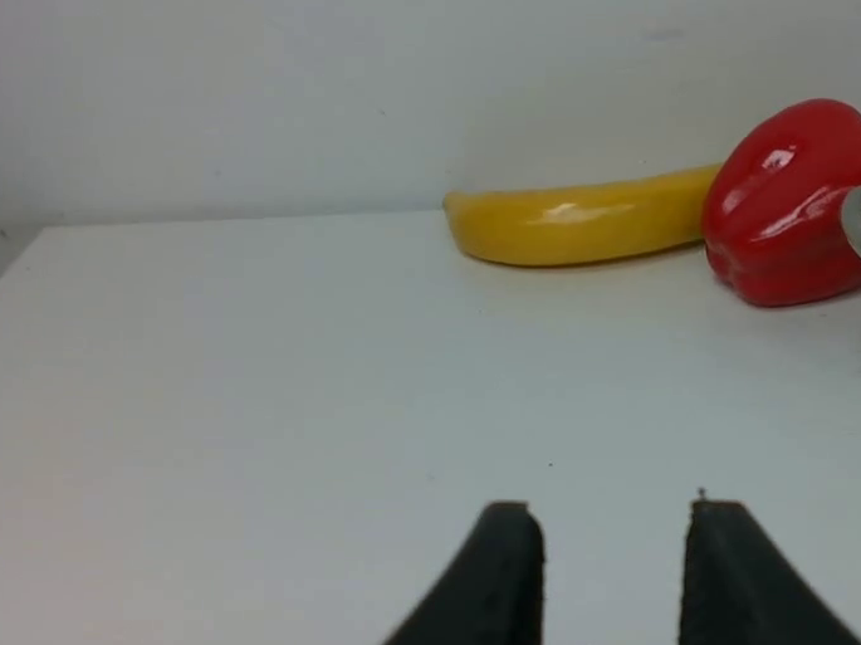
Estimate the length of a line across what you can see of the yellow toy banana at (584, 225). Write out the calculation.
Actual size ≈ 3.5 cm
Edges: (580, 187), (588, 262)
Apparent size = √((588 - 580)² + (262 - 187)²) = 75 px
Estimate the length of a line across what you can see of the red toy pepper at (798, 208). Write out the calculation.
Actual size ≈ 9.4 cm
Edges: (768, 306), (833, 101)
Apparent size = √((833 - 768)² + (306 - 101)²) = 215 px
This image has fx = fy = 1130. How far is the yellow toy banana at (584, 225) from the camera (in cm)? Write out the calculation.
Distance from the camera = focal length × actual size / apparent size = 1130 × 3.5 / 75 = 52.7 cm
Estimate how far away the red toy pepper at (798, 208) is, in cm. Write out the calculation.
Distance from the camera = focal length × actual size / apparent size = 1130 × 9.4 / 215 = 49.4 cm
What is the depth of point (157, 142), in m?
0.583
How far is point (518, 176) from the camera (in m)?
0.596
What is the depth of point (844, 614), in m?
0.350
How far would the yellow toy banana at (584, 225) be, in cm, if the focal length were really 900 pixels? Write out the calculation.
Distance from the camera = focal length × actual size / apparent size = 900 × 3.5 / 75 = 42.0 cm
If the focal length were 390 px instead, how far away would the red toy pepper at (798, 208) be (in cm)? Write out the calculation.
Distance from the camera = focal length × actual size / apparent size = 390 × 9.4 / 215 = 17.1 cm
